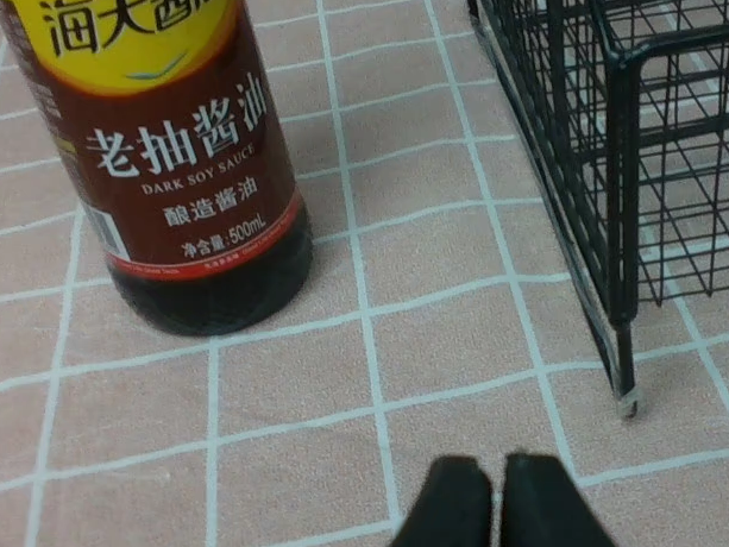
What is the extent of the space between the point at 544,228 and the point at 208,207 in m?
0.12

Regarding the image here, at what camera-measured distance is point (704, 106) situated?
40.1 centimetres

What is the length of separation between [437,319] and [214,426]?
2.98 inches

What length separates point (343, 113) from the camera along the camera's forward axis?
17.20 inches

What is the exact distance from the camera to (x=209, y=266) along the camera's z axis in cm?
33.1

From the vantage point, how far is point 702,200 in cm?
36.1

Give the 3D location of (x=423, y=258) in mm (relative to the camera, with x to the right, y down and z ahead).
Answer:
(20, -5, 363)

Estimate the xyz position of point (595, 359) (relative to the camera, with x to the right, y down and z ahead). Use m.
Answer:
(0.069, 0.026, 0.318)

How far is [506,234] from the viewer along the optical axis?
0.37 metres

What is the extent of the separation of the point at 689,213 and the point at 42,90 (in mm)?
206

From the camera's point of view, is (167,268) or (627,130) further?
(167,268)

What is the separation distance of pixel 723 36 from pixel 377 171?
193 mm

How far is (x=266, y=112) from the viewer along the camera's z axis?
12.80 inches

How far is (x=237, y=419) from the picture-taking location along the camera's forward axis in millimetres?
323

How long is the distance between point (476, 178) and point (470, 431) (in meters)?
0.12

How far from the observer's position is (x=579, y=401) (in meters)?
0.31

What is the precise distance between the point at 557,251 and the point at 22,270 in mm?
188

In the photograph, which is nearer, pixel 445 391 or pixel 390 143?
pixel 445 391

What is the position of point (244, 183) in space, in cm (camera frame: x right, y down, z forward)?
(-3.5, -2.7, 32.1)

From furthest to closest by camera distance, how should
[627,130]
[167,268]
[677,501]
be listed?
1. [167,268]
2. [677,501]
3. [627,130]

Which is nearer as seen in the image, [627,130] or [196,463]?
[627,130]

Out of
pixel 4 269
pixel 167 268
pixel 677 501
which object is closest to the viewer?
pixel 677 501

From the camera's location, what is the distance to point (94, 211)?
1.059 ft
